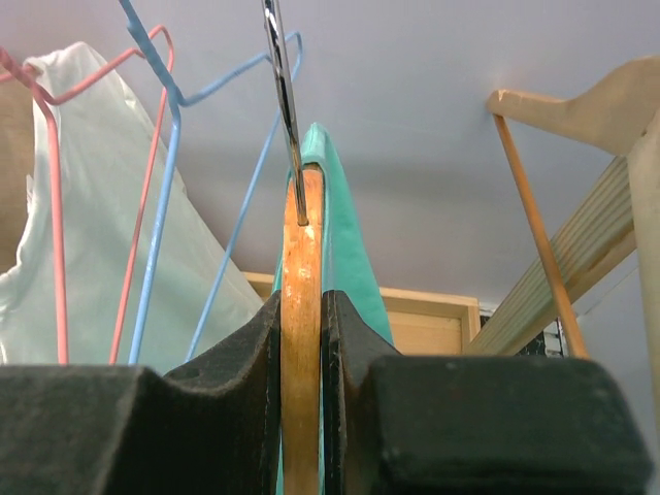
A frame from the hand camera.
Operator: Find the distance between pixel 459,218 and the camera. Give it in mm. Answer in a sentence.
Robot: Pixel 459,218 lies at roughly 535 millimeters from the camera.
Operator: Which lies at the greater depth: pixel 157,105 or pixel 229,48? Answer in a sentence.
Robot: Comparing pixel 157,105 with pixel 229,48, the object at greater depth is pixel 157,105.
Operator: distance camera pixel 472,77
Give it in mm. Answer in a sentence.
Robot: Pixel 472,77 appears at a camera distance of 381 millimeters.
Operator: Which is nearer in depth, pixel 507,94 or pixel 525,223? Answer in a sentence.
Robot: In the comparison between pixel 507,94 and pixel 525,223, the closer to the camera is pixel 507,94.
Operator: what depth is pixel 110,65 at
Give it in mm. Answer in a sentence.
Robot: The scene depth at pixel 110,65 is 393 millimeters.
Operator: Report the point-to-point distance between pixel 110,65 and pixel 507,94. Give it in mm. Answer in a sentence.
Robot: From pixel 110,65 to pixel 507,94 it is 375 millimeters.
